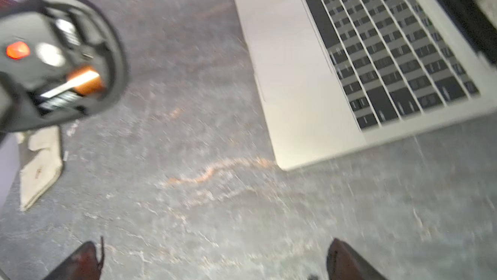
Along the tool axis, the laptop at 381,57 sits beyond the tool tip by 8.5 inches.
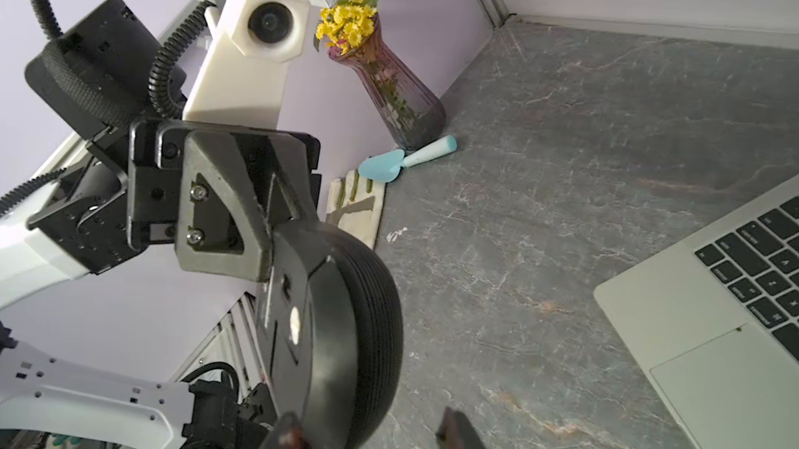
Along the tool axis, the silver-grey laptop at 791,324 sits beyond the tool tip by 7.3 inches.
